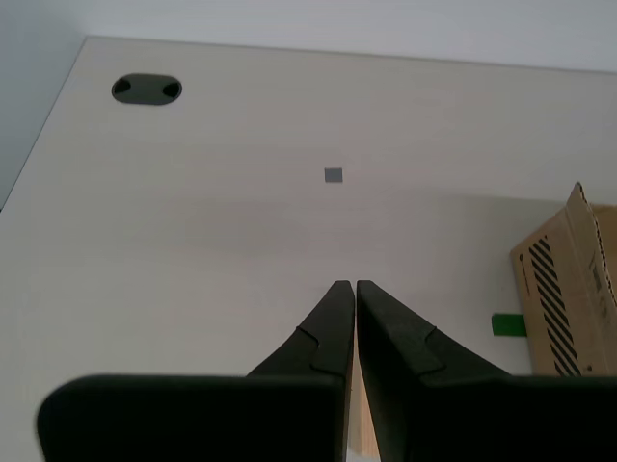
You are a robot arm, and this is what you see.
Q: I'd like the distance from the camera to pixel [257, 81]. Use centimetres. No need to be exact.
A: 55
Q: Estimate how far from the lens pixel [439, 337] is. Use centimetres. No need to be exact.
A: 7
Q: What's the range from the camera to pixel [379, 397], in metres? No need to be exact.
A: 0.08
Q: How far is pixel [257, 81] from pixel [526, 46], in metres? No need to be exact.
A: 0.41
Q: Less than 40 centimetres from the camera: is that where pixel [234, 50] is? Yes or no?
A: No.
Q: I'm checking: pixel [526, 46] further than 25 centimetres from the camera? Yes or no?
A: Yes.
